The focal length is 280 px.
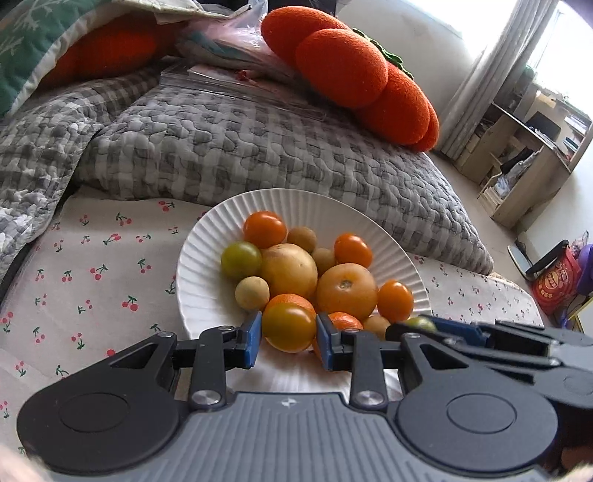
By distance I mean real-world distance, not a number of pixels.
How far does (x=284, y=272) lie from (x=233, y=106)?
0.740ft

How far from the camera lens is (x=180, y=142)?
24.1 centimetres

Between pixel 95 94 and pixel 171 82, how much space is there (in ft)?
0.355

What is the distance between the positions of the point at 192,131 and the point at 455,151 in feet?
7.669

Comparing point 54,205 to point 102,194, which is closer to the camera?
point 54,205

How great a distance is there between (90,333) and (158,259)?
0.087 meters

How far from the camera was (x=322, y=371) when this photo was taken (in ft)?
0.600

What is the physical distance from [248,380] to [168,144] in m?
0.222

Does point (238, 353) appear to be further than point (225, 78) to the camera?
No

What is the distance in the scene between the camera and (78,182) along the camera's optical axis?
229 millimetres

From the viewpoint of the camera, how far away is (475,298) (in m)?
0.326

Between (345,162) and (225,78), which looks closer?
(345,162)

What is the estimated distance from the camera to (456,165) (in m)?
1.963

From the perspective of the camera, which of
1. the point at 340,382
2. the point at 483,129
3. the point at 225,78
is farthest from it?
the point at 483,129

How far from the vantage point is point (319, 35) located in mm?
272

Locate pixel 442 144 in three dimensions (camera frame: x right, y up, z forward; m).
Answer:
(1.272, 0.898, 1.893)

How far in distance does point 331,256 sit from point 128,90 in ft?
1.262

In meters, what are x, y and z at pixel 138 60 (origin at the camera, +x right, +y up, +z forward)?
(-0.245, 0.315, 0.320)

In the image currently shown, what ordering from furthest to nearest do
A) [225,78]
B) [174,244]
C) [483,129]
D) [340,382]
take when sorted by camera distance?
1. [483,129]
2. [225,78]
3. [174,244]
4. [340,382]

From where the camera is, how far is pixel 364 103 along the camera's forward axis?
323 millimetres

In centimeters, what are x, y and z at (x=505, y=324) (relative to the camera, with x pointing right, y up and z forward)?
(15.5, -5.0, 14.6)

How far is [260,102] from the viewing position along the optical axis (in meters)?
0.337

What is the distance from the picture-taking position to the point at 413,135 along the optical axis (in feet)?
1.165
